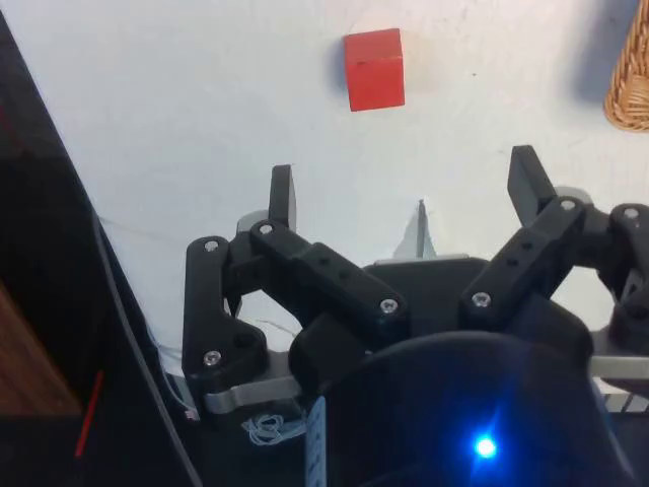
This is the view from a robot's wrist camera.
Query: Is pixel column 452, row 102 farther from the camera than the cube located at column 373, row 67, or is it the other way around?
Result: Pixel column 452, row 102 is farther.
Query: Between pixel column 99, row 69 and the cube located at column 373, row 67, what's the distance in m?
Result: 0.267 m or so.
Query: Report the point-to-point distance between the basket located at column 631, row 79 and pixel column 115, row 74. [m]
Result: Around 0.470 m.
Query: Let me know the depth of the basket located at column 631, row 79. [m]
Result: Maybe 0.534 m.
